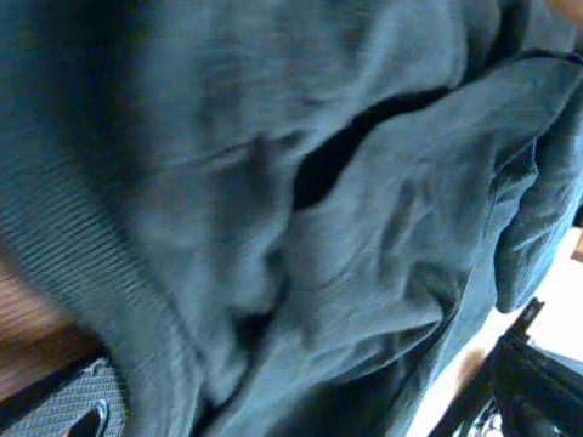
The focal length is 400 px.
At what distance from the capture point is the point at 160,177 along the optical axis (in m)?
0.08

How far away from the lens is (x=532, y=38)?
0.14 m

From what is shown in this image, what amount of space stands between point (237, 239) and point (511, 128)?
0.385 feet

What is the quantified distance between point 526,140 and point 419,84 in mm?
80

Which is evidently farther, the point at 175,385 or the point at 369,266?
the point at 369,266

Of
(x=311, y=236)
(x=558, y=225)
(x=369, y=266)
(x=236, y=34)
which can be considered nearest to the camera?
(x=236, y=34)

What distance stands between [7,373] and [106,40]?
0.220 feet

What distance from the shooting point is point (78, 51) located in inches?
2.49

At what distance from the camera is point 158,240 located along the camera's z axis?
3.39 inches

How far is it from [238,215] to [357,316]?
6.3 cm

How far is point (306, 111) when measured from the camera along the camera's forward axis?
0.08m

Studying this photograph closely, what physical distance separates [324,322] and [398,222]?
0.04 meters

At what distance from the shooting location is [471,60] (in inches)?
4.91

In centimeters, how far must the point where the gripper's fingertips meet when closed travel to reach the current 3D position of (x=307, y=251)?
2.7

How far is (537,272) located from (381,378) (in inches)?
8.04

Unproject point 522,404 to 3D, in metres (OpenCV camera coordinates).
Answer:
(0.048, 0.039, 0.079)

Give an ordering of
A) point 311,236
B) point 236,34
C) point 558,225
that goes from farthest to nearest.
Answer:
point 558,225 → point 311,236 → point 236,34

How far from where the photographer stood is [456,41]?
10.8cm

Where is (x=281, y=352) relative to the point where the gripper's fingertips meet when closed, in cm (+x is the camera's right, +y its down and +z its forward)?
(-0.7, 0.7, 2.6)

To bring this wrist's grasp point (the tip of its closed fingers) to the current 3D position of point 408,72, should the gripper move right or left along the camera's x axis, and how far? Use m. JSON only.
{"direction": "right", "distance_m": 0.026}

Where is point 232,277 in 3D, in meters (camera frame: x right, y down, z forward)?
(-0.015, 0.015, 0.100)

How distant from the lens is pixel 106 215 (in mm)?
79

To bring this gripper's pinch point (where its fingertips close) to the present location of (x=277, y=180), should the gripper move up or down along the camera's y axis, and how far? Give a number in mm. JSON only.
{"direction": "up", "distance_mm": 42}

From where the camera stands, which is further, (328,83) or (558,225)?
(558,225)

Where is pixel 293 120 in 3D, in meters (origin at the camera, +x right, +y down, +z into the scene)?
(0.000, -0.020, 0.083)

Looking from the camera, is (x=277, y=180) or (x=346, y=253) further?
(x=346, y=253)

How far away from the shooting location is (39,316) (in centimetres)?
8.1
